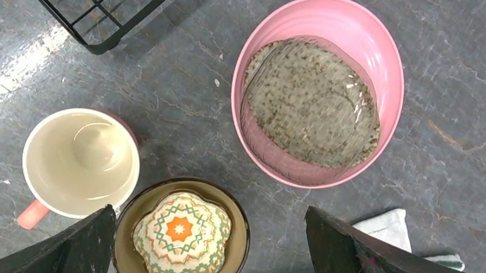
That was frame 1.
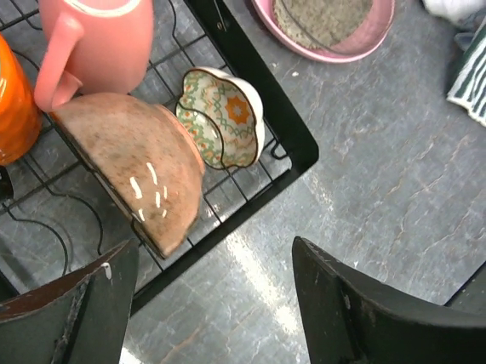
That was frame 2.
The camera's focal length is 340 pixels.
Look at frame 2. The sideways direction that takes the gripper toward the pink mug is left.
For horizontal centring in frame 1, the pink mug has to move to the right.
